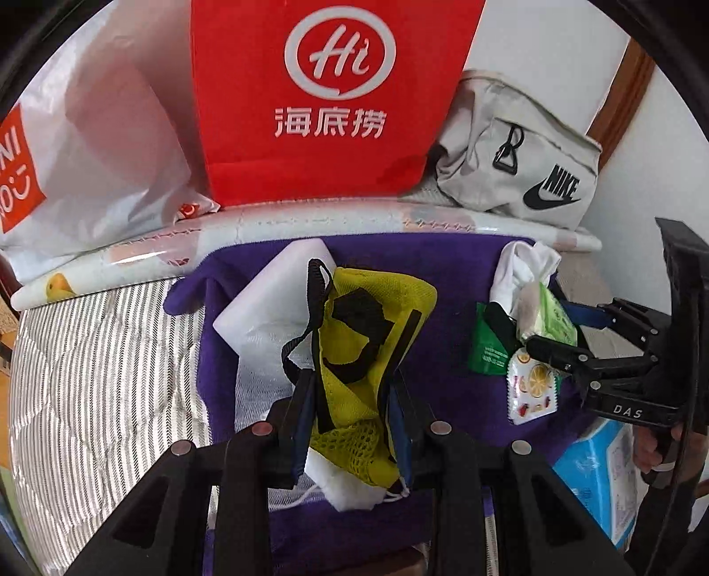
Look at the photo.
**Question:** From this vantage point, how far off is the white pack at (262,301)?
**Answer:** The depth is 13.8cm.

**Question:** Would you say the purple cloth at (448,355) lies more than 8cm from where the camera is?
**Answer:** Yes.

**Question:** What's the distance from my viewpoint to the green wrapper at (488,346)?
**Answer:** I'd estimate 19.3cm.

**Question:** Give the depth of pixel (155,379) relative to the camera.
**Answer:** It's about 15.4cm away.

